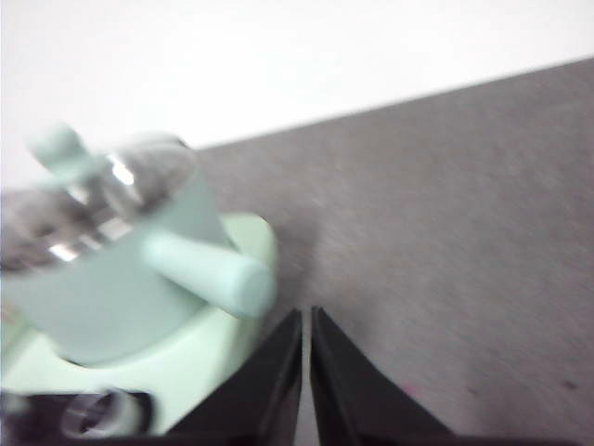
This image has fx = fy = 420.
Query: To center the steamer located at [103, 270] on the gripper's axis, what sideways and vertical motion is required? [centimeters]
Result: It's 11.9 centimeters left and 4.4 centimeters down in the gripper's frame.
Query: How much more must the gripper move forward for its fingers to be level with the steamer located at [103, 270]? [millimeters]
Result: Still 116 millimeters.
